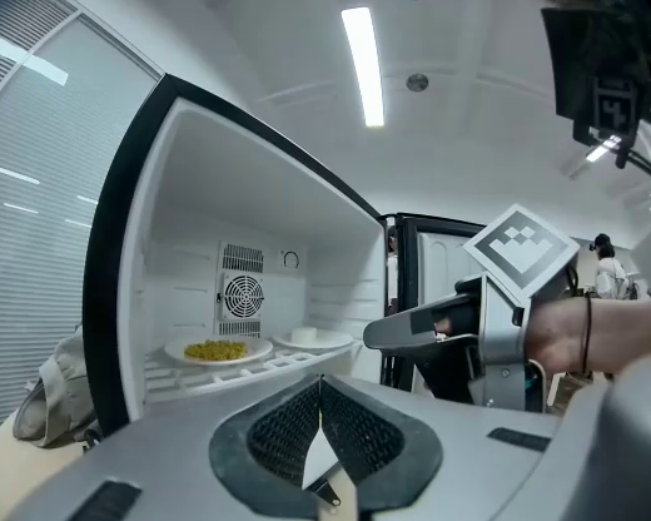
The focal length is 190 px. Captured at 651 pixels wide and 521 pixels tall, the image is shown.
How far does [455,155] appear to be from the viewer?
7.991 ft

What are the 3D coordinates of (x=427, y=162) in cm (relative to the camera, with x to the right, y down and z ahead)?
(154.2, -150.8, 255.6)

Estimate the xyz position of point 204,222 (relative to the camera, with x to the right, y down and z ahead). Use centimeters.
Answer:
(-20.8, -7.0, 29.2)

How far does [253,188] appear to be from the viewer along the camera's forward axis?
0.744 ft

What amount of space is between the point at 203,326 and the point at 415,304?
382 mm

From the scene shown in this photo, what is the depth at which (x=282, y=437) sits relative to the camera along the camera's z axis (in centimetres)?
6.1

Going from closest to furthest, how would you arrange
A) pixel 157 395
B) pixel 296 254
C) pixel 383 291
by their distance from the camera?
pixel 157 395, pixel 383 291, pixel 296 254

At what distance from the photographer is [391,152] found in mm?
2750

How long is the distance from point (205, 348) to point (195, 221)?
20.9cm

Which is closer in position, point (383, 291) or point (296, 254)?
point (383, 291)

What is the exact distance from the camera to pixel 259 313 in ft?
1.19

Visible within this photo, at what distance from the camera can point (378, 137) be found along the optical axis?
2727mm

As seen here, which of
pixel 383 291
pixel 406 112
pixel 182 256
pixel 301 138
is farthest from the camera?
pixel 301 138

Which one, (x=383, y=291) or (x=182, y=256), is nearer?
(x=182, y=256)

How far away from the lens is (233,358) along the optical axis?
0.19m

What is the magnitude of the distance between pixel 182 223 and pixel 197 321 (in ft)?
0.55

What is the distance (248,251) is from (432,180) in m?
2.99

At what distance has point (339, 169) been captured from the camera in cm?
298.0

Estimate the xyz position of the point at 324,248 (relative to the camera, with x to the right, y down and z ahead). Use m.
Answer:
(-0.001, -0.029, 0.452)

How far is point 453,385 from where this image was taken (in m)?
0.12

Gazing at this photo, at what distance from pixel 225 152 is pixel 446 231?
397 mm

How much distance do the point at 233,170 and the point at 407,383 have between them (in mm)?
437
